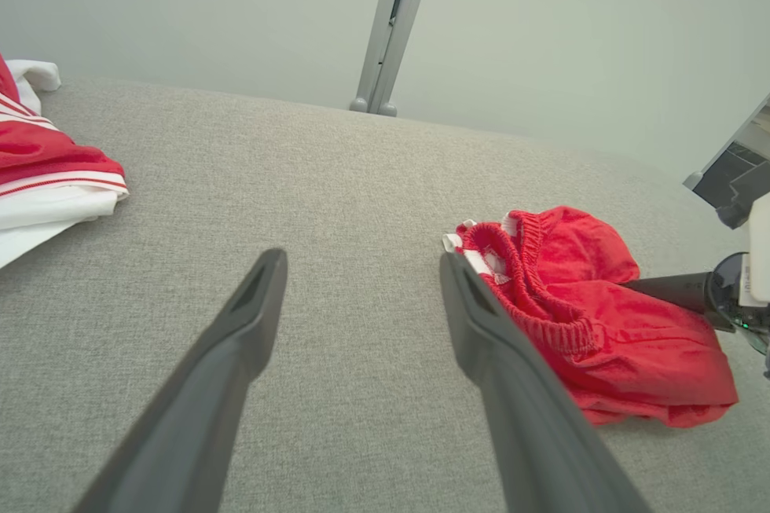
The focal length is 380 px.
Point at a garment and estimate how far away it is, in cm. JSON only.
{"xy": [629, 348], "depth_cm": 21.8}
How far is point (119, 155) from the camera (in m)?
0.296
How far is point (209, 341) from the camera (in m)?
0.075
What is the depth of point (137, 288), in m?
0.218
